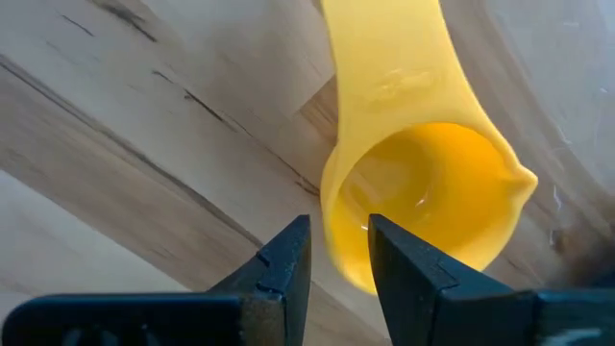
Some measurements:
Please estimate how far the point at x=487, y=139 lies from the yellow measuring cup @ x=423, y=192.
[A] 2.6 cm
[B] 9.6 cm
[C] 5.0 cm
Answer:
C
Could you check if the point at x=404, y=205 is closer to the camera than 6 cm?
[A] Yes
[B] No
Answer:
B
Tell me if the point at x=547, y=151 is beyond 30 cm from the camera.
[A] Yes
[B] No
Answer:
B
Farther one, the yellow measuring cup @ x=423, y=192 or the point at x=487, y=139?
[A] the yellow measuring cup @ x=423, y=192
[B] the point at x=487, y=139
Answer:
A
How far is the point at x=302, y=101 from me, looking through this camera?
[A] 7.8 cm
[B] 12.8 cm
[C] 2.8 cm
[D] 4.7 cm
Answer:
B
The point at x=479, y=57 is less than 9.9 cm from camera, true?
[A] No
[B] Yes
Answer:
A
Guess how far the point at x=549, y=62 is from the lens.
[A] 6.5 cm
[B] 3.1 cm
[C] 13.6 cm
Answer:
C
